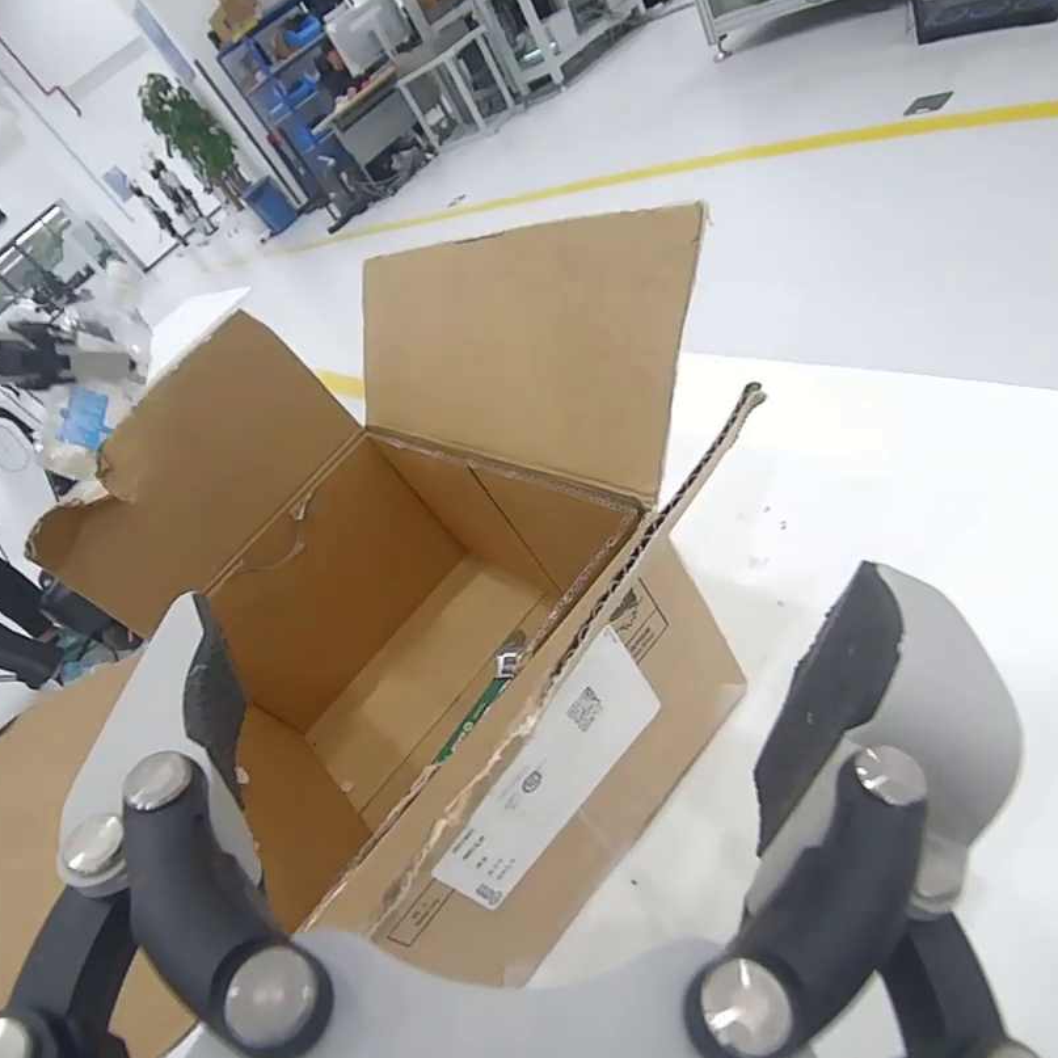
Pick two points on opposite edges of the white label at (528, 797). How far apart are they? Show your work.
True size ≈ 13.1 cm
Edges: (456, 890), (635, 663)
Size in pixels = √((635 - 456)² + (890 - 663)²) = 289 px
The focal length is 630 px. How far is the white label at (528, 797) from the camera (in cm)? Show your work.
Distance = focal length × true size / size in pixels = 630 × 13.1 / 289 = 28.6 cm
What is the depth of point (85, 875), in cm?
7.7
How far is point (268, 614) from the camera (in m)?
0.505
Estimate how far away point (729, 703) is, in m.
0.366
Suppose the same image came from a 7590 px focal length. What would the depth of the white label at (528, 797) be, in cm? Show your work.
Distance = focal length × true size / size in pixels = 7590 × 13.1 / 289 = 344.0 cm
